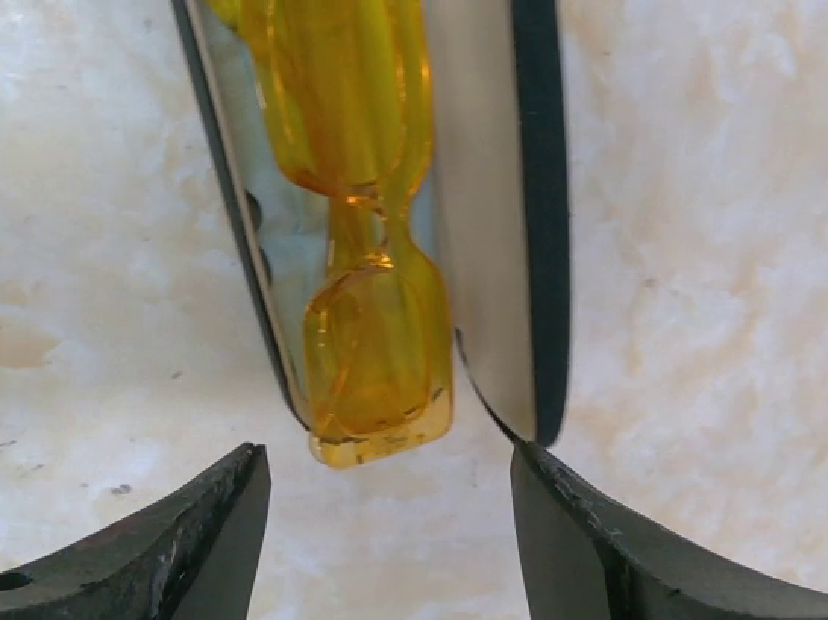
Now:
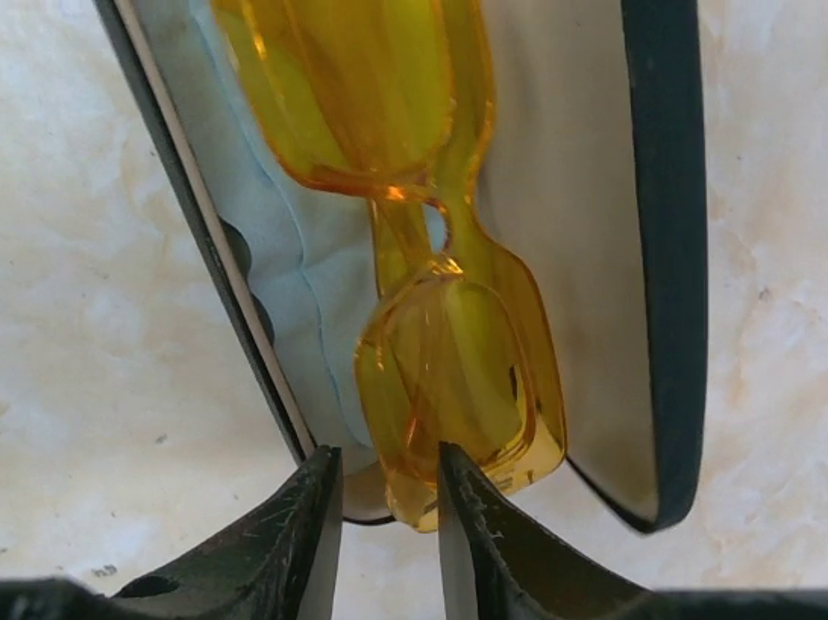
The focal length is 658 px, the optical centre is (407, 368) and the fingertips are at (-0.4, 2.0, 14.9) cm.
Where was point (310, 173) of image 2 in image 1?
[296, 175]
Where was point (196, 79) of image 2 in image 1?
[241, 87]
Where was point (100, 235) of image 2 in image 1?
[144, 207]
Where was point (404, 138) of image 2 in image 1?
[364, 162]
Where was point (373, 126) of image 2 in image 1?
[343, 151]
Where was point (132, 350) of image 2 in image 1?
[161, 300]
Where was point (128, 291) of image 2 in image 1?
[161, 252]
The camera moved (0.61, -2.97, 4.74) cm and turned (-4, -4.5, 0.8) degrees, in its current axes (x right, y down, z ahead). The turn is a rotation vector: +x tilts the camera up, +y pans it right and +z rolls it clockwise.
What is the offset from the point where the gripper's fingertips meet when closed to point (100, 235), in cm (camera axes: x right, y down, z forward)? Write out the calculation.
Match in image 1: (144, 207)
Lens distortion: small
With the camera's turn undone = (144, 207) rotated by (4, 4.5, -0.8) degrees = (195, 166)
Shift in x = 195 - 100 = 95 px
Pixels from centre = 195 - 407 = -212 px
Depth = (focal length * move right - pixels from centre * move ahead) / shift = (658 * 0.61 - (-212) * 4.74) / 95 = (401.38 - (-1004.88)) / 95 = 1406.26 / 95 = 14.8 cm
Right of the camera = (x - centre x) * depth / focal length = (100 - 407) * 14.8 / 658 = -6.9 cm
Down from the camera = (y - centre y) * depth / focal length = (235 - 368) * 14.8 / 658 = -3.0 cm
Offset = (right, down, depth) - fingertips = (-6.9, -3.0, 14.8) - (-0.4, 2.0, 14.9) = (-6.5, -5.0, -0.1) cm
Between the fingers? no
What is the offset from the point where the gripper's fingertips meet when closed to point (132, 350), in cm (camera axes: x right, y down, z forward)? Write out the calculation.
Match in image 1: (161, 300)
Lens distortion: small
With the camera's turn undone = (161, 300) rotated by (4, 4.5, -0.8) degrees = (215, 259)
Shift in y = 259 - 350 = -91 px
Pixels from centre = 259 - 368 = -109 px
Depth = (focal length * move down - pixels from centre * move ahead) / shift = (658 * (-2.97) - (-109) * 4.74) / (-91) = (-1954.26 - (-516.66)) / (-91) = -1437.6 / (-91) = 15.8 cm
Right of the camera = (x - centre x) * depth / focal length = (132 - 407) * 15.8 / 658 = -6.6 cm
Down from the camera = (y - centre y) * depth / focal length = (350 - 368) * 15.8 / 658 = -0.4 cm
Offset = (right, down, depth) - fingertips = (-6.6, -0.4, 15.8) - (-0.4, 2.0, 14.9) = (-6.2, -2.4, 0.9) cm
Between the fingers? no
